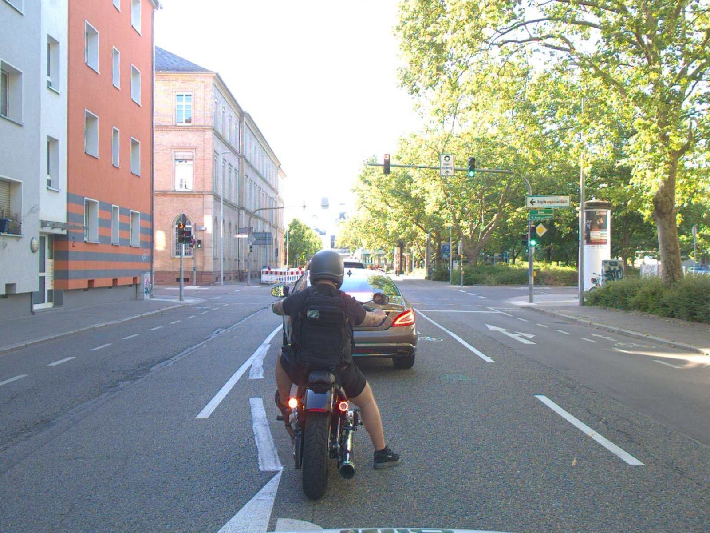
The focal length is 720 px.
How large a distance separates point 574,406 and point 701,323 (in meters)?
11.9

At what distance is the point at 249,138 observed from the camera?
64.6 metres

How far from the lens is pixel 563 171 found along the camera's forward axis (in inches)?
2007

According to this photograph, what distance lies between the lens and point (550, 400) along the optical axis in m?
8.32

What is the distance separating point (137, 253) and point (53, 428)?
22.9 m

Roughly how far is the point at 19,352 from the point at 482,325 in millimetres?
10783

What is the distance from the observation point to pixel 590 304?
1011 inches

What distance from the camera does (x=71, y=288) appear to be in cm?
2202

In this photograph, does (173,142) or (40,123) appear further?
(173,142)

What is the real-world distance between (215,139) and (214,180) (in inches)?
108

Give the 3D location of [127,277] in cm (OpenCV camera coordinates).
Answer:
(-878, 42, 2769)

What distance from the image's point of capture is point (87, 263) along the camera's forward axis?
76.6 feet

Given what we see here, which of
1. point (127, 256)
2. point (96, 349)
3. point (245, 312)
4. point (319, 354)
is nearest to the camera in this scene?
point (319, 354)

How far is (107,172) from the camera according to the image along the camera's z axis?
25.3m

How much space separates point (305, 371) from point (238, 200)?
55924 millimetres

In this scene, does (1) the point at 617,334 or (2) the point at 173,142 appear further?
(2) the point at 173,142

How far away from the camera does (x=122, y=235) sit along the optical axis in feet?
88.7

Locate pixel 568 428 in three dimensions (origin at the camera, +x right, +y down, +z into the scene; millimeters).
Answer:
(2043, 1474, 6842)

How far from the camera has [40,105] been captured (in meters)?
19.7

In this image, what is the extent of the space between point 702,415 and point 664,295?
45.5 feet

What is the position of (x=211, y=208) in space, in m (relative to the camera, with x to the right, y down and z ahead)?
(-9.65, -3.66, 48.15)

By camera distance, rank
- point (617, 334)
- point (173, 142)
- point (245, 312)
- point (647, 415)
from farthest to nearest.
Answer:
point (173, 142)
point (245, 312)
point (617, 334)
point (647, 415)
